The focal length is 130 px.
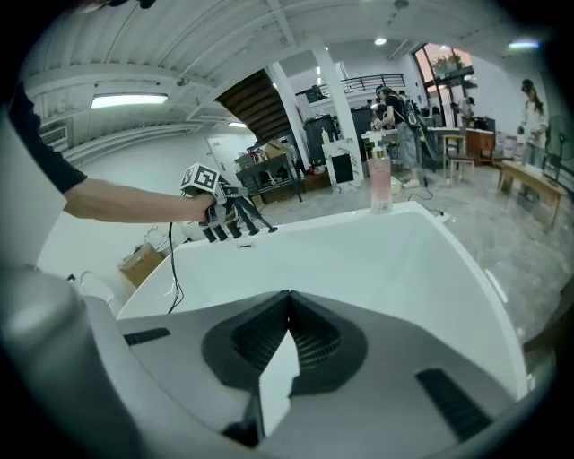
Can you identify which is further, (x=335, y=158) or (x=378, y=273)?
(x=335, y=158)

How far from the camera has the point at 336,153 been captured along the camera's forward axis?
1745 mm

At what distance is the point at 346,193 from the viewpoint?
6.511 feet

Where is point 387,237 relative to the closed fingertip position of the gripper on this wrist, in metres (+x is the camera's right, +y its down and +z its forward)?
(0.353, -0.020, 0.304)

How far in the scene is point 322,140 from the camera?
2184 mm

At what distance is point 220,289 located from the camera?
2.654ft

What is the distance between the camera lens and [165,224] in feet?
7.189

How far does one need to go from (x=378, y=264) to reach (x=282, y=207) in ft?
6.720

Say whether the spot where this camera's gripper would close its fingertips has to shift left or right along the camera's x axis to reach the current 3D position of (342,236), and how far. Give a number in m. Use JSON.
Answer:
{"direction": "right", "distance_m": 0.197}

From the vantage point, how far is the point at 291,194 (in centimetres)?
272.6

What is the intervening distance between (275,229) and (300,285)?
29.0 cm

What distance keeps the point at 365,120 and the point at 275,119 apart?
2.483 metres

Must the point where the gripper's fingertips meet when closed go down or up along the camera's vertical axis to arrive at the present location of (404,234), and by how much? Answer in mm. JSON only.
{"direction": "up", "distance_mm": 30}

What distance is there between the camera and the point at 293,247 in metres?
0.536

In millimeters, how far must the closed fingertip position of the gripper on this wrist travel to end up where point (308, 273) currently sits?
492

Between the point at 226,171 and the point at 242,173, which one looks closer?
the point at 242,173

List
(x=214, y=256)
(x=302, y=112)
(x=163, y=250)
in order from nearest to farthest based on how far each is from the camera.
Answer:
(x=214, y=256)
(x=163, y=250)
(x=302, y=112)

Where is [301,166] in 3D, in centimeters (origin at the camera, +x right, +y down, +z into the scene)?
(27.4, -132.5, 274.7)

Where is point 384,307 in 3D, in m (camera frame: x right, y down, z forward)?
(0.414, 0.349, 0.464)

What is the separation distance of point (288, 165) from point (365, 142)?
1.474 metres

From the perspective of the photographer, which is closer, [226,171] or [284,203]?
[284,203]

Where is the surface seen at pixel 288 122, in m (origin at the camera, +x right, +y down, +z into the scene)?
(-0.020, -3.057, 3.327)

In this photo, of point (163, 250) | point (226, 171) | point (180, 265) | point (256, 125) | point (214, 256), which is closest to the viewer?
point (214, 256)

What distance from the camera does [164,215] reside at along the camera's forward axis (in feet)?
0.830

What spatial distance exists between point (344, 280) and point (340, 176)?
180.2 centimetres

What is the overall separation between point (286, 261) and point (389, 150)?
125.77 inches

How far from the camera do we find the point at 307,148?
253.5cm
